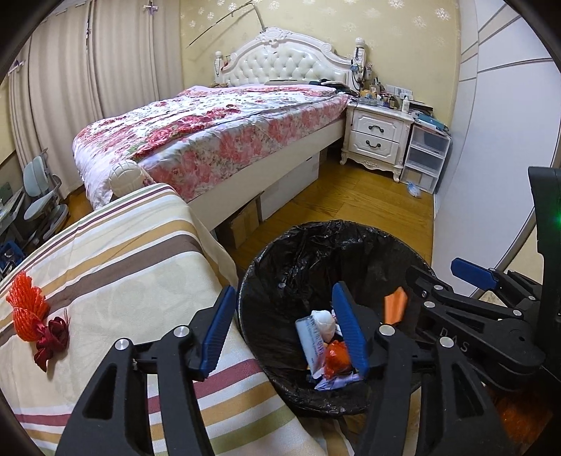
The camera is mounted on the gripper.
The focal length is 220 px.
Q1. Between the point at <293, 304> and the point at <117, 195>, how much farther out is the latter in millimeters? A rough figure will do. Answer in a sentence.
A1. Taking the point at <293, 304> as the reference, the point at <117, 195> is farther away by 99 millimetres.

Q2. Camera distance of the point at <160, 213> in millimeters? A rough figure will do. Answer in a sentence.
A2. The point at <160, 213> appears at a camera distance of 244 millimetres.

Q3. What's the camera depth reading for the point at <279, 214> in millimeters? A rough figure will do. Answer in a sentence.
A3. Looking through the camera, the point at <279, 214> is about 1227 millimetres away.

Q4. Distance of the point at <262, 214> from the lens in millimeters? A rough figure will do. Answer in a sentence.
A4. The point at <262, 214> has a depth from the camera of 1135 millimetres.

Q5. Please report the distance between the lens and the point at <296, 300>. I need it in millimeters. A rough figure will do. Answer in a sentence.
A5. Relative to the camera, the point at <296, 300> sits at a depth of 302 millimetres.

